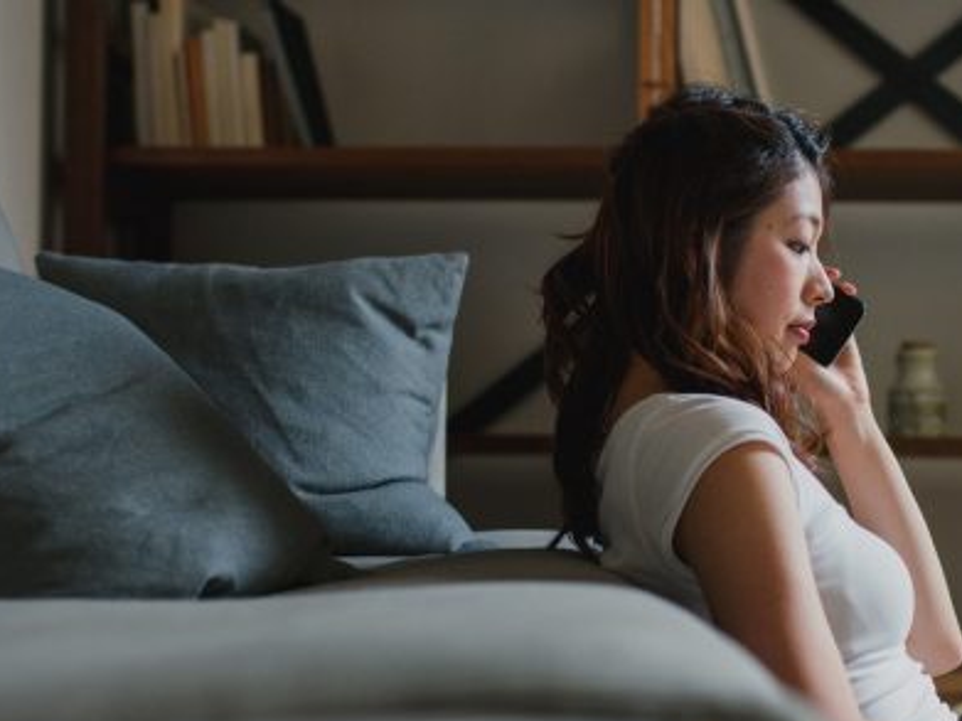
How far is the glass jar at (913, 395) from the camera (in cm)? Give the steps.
Opposite edges: (917, 340), (917, 437)
Actual size ≈ 15.9 cm
Apparent size = 437 − 340 = 97 px
Focal length ≈ 1800 px
Distance = focal length × actual size / apparent size = 1800 × 15.9 / 97 = 295.1 cm
